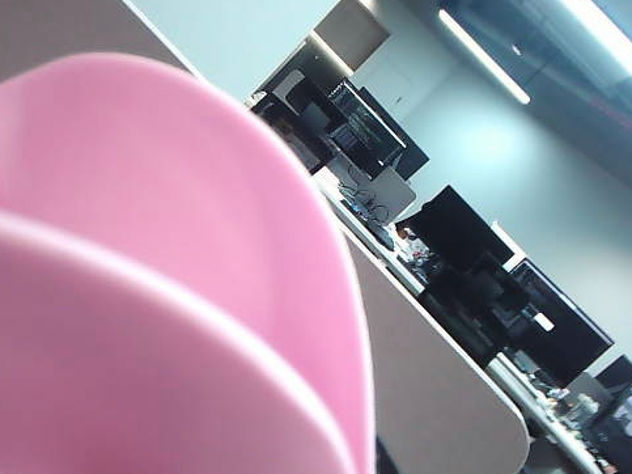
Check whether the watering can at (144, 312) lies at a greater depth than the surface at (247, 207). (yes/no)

no

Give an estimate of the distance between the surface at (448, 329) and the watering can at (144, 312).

2.66 m

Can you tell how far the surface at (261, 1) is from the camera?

2.10 m

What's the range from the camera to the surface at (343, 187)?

3.88 m

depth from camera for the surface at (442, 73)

5.33 m

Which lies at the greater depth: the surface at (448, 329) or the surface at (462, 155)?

the surface at (462, 155)

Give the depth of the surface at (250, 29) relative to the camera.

2.15 m

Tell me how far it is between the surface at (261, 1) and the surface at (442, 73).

3.56 m

